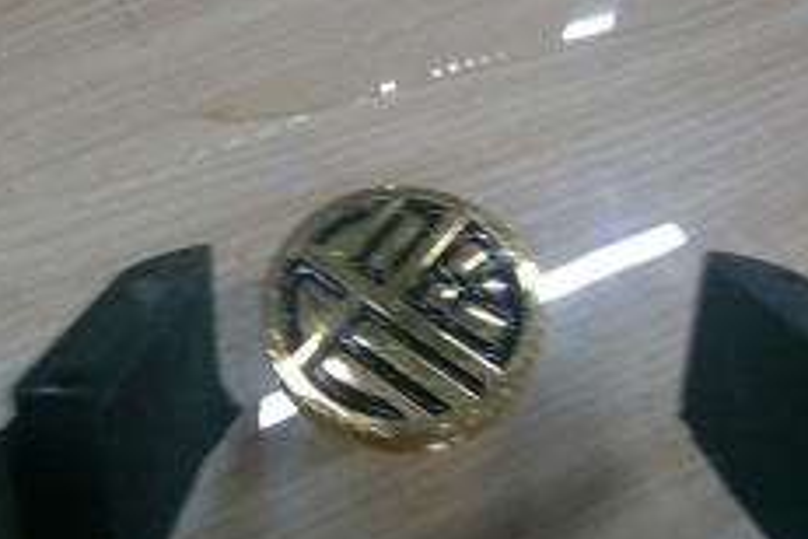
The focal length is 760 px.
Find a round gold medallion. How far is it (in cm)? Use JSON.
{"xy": [404, 295], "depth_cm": 8.9}
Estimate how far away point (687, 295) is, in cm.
12.7
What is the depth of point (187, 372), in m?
0.09
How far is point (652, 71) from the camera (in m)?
0.15
